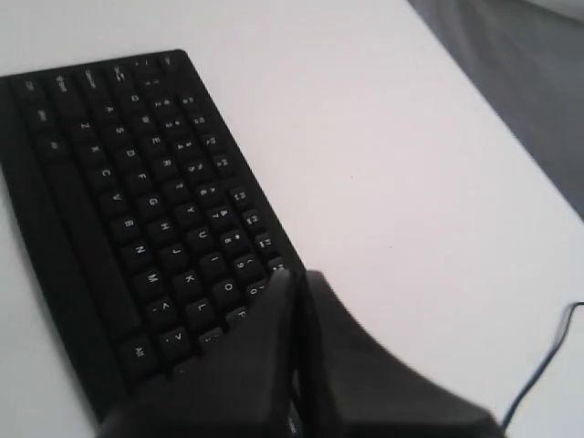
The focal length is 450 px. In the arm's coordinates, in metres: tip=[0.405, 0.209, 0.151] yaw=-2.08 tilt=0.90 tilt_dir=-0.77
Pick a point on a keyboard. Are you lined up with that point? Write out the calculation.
Keyboard: at (119, 182)
Going straight down, the gripper lands at: (195, 393)
Error right in the picture ≈ -0.064 m
Error up in the picture ≈ 0.121 m
Picture right, in the arm's axes = (cos(yaw), sin(yaw)) = (cos(-2.08), sin(-2.08)) = (-0.487, -0.873)
Picture up, in the arm's axes = (-sin(yaw), cos(yaw)) = (0.873, -0.487)
Move = error right × picture right + error up × picture up = -0.064 × (-0.487, -0.873) + 0.121 × (0.873, -0.487) = (0.137, -0.003) m
Target = tip + move = (0.405, 0.209) + (0.137, -0.003) = (0.542, 0.206) m
Length of the move = √(0.137² + (-0.003)²) = 0.137 m
Lined up (within 0.02 m)? 0.137 ≥ 0.02, so no
